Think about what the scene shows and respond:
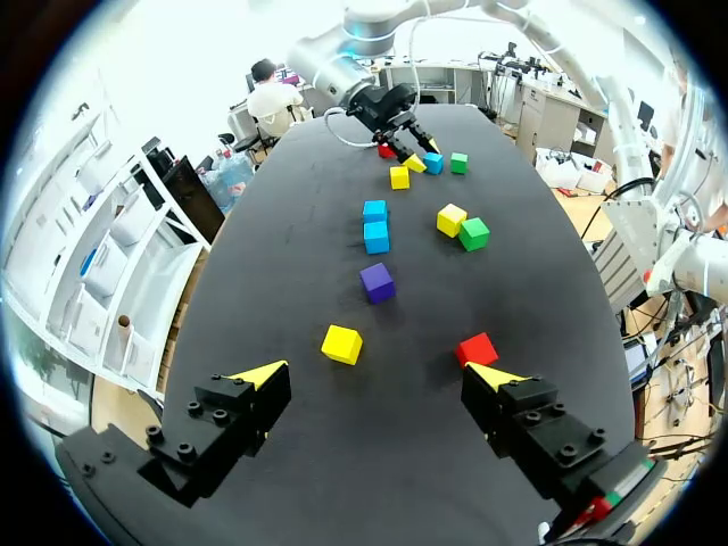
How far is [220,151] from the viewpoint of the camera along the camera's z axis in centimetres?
164.3

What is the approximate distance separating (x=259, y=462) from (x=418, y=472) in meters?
0.172

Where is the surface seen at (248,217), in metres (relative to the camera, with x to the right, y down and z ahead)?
(-0.256, -0.122, 0.426)

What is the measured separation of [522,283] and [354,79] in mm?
424

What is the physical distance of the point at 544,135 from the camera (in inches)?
52.81

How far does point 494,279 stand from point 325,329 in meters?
0.217

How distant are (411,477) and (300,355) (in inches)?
7.12

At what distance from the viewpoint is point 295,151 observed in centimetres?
57.1

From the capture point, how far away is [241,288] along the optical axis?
1.068 ft

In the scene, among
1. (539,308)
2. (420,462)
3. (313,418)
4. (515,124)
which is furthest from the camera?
(515,124)

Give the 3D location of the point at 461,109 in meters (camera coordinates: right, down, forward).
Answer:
(0.295, -0.579, 0.635)

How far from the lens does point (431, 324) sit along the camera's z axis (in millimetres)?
259

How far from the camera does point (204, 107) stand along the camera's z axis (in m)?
1.540

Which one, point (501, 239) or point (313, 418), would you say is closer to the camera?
point (313, 418)

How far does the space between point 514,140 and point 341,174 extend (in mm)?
2495

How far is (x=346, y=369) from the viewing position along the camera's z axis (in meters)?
0.244

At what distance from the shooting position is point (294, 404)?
22.6cm

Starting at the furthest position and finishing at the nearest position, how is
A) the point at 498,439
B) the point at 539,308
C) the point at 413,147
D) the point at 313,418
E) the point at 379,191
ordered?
the point at 413,147, the point at 379,191, the point at 539,308, the point at 313,418, the point at 498,439

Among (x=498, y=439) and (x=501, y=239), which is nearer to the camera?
(x=498, y=439)

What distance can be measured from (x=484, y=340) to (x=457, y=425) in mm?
90

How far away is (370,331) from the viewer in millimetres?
265

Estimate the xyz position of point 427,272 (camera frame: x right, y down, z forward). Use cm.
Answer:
(6.6, -0.7, 29.8)

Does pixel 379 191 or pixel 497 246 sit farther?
pixel 379 191
